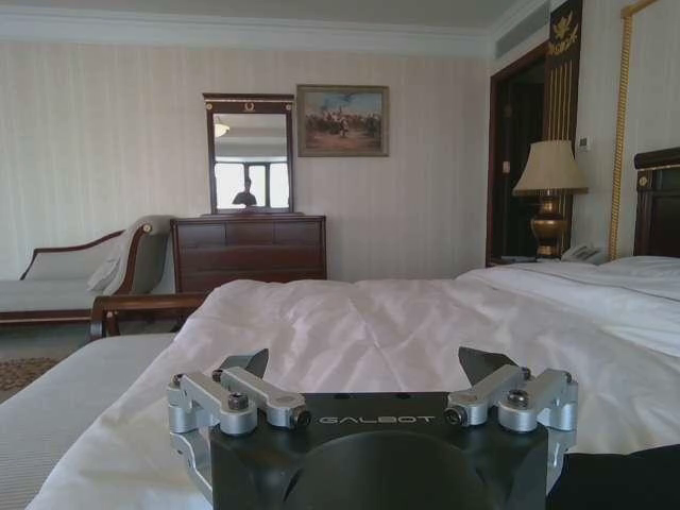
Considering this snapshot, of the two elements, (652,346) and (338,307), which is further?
(338,307)

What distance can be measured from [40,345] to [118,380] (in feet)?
7.418

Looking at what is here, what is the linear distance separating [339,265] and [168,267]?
1.456 meters

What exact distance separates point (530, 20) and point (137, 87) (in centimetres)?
314.7

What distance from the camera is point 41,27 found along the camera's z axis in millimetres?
3254

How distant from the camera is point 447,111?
149.94 inches

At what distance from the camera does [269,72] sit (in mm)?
3545

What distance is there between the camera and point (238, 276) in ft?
10.547

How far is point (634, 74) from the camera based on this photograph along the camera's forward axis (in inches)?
88.78

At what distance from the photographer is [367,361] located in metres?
0.820

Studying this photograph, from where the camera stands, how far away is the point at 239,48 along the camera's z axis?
3489 millimetres

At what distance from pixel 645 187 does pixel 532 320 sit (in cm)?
155.9

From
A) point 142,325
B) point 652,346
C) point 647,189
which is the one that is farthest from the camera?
point 142,325

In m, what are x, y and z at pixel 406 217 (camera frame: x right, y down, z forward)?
(0.592, -0.399, 3.863)

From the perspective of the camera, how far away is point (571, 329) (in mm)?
1020

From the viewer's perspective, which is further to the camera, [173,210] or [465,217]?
[465,217]

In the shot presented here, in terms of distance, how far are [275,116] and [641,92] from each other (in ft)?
8.403

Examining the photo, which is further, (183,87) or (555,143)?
(183,87)

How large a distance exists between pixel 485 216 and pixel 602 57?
66.95 inches

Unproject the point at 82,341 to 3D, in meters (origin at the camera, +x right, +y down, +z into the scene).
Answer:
(-1.850, 0.577, 2.964)

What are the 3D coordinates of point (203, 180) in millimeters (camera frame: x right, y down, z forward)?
(-1181, -687, 3566)

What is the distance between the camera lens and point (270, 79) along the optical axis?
355.2 cm

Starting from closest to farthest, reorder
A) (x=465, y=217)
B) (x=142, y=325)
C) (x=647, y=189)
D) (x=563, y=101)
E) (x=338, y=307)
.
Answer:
(x=338, y=307) < (x=647, y=189) < (x=563, y=101) < (x=142, y=325) < (x=465, y=217)
